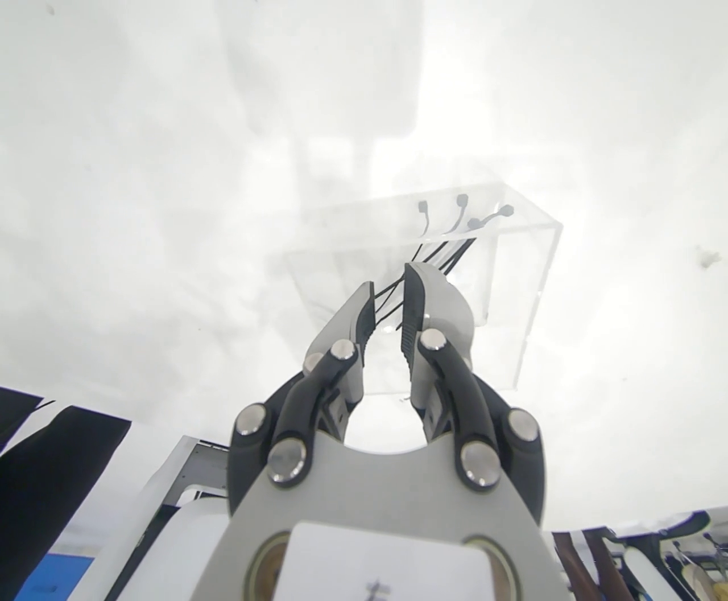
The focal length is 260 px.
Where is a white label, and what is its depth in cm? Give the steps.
Location: (330, 562)
Endpoints: (284, 561), (488, 561)
Apparent size = 488 − 284 = 204 px
Physical size ≈ 3.4 cm
Distance = focal length × physical size ÷ apparent size = 260 × 3.4 ÷ 204 = 4.3 cm
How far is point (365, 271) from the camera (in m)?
0.140
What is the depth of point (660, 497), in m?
0.341
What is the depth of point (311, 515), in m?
0.050
